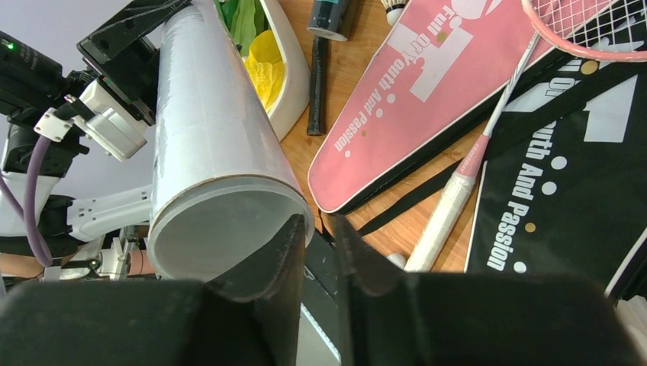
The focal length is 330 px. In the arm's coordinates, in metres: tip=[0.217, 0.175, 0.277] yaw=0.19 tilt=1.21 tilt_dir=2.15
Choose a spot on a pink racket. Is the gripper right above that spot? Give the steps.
Pink racket: pixel (576, 23)
Where the gripper would land: (307, 220)
Offset right in the picture ≈ 0.084 m
Offset up in the picture ≈ 0.172 m
Picture right, in the arm's axes = (cos(yaw), sin(yaw)) = (cos(0.19), sin(0.19)) = (0.982, 0.189)
Picture up, in the arm's axes = (-sin(yaw), cos(yaw)) = (-0.189, 0.982)
Move = offset right × picture right + offset up × picture up = 0.084 × (0.982, 0.189) + 0.172 × (-0.189, 0.982) = (0.050, 0.185) m
Goal = tip + move = (0.217, 0.175) + (0.050, 0.185) = (0.267, 0.360) m
Length of the move = √(0.050² + 0.185²) = 0.192 m
Lined up (within 0.02 m)? 0.192 ≥ 0.02, so no
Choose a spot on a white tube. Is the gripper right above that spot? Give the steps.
White tube: pixel (232, 154)
Where the gripper would land: (307, 220)
Offset right in the picture ≈ -0.003 m
Offset up in the picture ≈ 0.026 m
Picture right, in the arm's axes = (cos(yaw), sin(yaw)) = (cos(0.19), sin(0.19)) = (0.982, 0.189)
Picture up, in the arm's axes = (-sin(yaw), cos(yaw)) = (-0.189, 0.982)
Move = offset right × picture right + offset up × picture up = -0.003 × (0.982, 0.189) + 0.026 × (-0.189, 0.982) = (-0.008, 0.025) m
Goal = tip + move = (0.217, 0.175) + (-0.008, 0.025) = (0.209, 0.200) m
Length of the move = √((-0.008)² + 0.025²) = 0.026 m
Lined up (within 0.02 m)? 0.026 ≥ 0.02, so no
